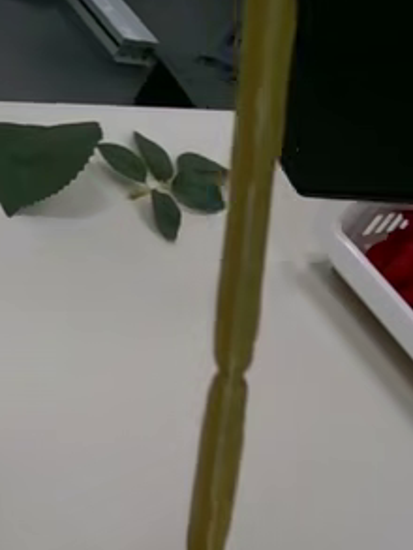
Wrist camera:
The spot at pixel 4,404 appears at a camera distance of 0.344 m.
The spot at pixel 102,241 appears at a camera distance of 0.483 m.
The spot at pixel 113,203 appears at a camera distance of 0.523 m.
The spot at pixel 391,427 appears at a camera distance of 0.527 m.
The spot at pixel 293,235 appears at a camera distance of 0.649 m.
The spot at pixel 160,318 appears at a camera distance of 0.462 m.
